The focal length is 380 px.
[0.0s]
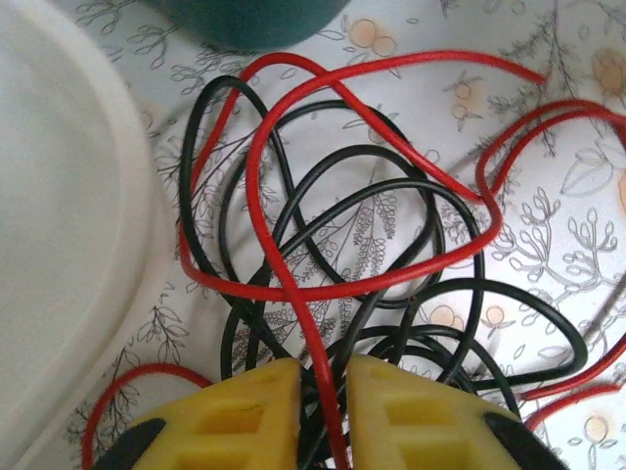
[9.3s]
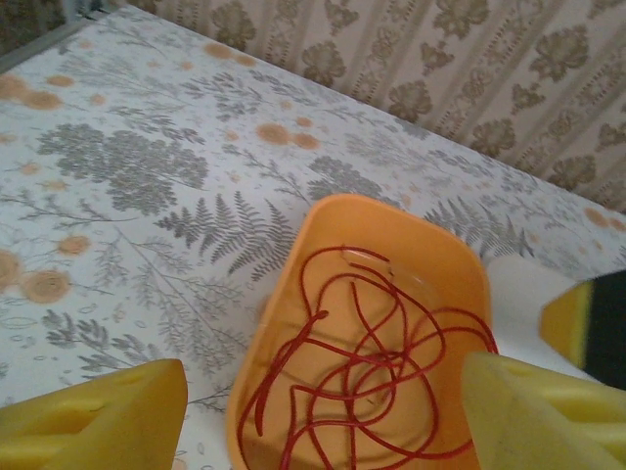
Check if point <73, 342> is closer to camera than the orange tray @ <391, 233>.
yes

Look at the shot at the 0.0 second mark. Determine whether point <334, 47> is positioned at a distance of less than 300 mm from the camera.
yes

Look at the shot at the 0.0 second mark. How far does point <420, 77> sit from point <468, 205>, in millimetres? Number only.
54

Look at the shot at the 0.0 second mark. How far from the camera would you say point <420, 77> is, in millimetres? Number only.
152

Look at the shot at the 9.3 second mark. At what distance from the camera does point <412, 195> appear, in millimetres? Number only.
471

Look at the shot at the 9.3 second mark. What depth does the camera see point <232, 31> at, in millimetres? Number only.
555

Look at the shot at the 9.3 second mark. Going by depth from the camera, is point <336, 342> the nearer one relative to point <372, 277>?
yes

